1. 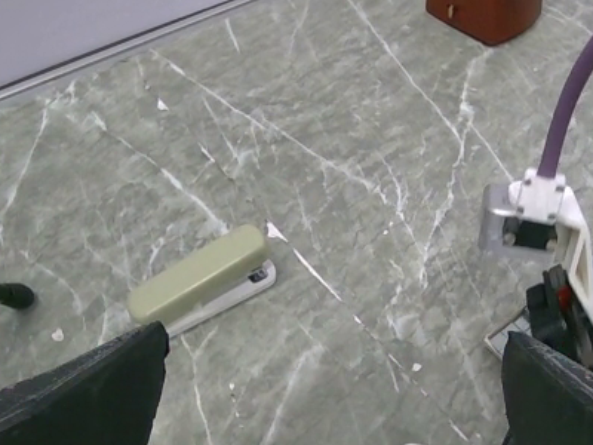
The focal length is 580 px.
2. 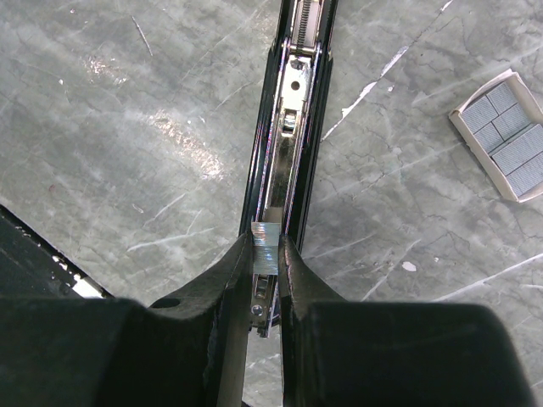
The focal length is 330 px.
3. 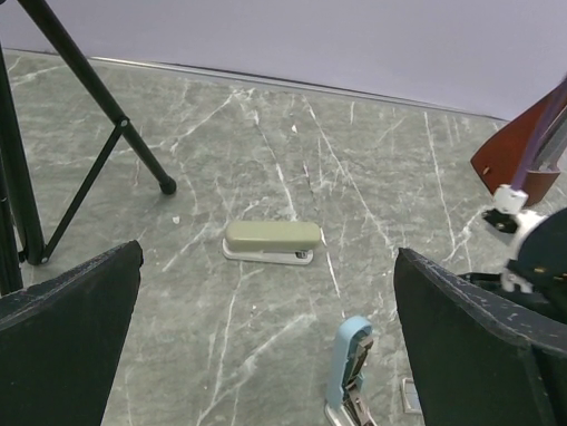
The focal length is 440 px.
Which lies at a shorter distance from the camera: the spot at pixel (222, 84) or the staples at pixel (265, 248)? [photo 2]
the staples at pixel (265, 248)

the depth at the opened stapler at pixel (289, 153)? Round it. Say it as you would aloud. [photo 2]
sixteen centimetres

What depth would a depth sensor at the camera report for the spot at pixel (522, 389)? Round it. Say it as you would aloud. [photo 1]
twelve centimetres

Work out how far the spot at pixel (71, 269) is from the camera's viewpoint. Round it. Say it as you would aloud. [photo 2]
twenty centimetres

